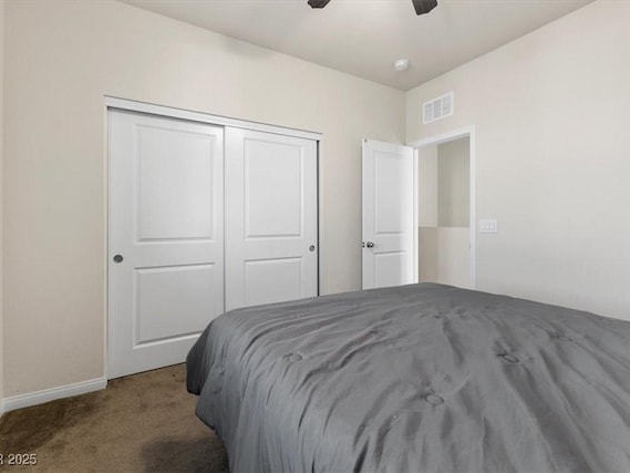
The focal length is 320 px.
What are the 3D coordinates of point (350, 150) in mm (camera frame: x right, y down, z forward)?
(394, -942, 3454)

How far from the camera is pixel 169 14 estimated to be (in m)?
2.52

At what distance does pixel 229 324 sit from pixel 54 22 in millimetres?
2394

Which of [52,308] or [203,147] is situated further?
[203,147]

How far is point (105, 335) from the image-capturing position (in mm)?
2388

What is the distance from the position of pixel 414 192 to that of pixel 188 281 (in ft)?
8.65

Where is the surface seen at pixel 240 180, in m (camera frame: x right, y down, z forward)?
(-0.66, -0.51, 2.90)

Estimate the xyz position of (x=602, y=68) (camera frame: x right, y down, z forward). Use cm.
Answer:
(205, -120, 217)

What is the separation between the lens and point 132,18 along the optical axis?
7.98 ft

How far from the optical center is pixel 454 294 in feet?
6.10

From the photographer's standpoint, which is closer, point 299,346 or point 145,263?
point 299,346

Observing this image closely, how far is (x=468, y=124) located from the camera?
121 inches

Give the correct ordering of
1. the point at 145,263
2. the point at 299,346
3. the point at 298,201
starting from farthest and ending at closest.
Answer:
the point at 298,201
the point at 145,263
the point at 299,346

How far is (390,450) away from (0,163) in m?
2.65

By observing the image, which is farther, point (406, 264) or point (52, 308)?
point (406, 264)

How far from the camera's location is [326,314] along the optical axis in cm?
147

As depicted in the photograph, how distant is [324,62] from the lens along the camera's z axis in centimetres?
318

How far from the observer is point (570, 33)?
2.33 meters

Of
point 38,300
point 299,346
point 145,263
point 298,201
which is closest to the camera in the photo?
point 299,346

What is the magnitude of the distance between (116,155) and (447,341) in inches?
100

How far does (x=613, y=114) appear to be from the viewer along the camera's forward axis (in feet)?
6.97

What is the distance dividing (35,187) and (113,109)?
29.8 inches

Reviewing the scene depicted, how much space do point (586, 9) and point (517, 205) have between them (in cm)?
148
